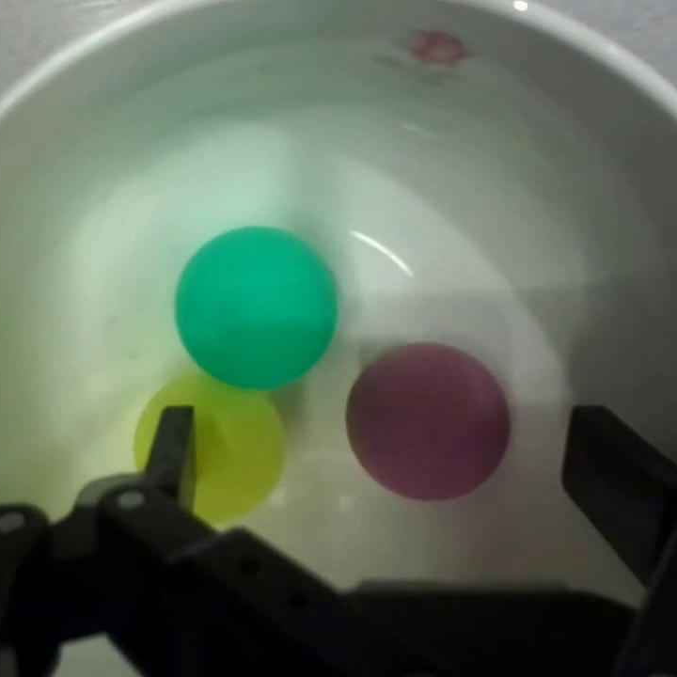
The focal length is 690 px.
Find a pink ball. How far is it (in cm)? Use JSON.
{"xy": [429, 422], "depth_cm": 18.6}
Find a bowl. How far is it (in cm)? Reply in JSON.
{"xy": [673, 227], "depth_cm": 12.3}
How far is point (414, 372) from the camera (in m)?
0.187
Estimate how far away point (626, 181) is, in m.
0.124
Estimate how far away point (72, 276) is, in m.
0.181
